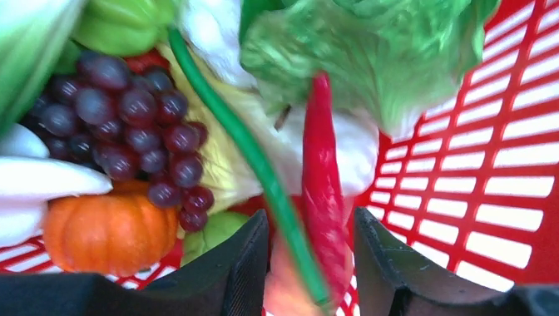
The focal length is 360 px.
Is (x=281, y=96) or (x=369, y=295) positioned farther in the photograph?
(x=281, y=96)

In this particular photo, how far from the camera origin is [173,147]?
0.738 ft

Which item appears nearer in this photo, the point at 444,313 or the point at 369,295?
the point at 444,313

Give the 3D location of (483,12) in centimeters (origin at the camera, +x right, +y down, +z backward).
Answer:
(8.3, -6.0, -14.0)

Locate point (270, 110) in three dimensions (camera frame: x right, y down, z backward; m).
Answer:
(-0.006, -0.034, -0.258)

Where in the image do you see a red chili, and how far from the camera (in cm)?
(322, 178), 18.1 cm

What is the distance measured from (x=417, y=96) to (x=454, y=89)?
0.023 meters

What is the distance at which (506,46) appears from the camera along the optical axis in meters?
0.205

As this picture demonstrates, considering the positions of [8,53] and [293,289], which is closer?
[8,53]

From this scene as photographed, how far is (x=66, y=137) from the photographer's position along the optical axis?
0.793 feet

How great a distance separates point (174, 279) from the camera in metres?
0.080

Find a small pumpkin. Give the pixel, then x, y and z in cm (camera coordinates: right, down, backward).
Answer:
(108, 232), at (-10.2, 4.5, -22.4)

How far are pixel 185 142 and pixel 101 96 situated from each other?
0.166 ft

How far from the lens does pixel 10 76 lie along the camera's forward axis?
0.190 meters

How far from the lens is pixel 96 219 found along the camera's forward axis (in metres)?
0.225

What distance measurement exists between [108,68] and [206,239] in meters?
0.132

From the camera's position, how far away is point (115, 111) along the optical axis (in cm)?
21.4

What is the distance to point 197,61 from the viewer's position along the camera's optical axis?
257 mm

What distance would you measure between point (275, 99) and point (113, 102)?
9.1 centimetres
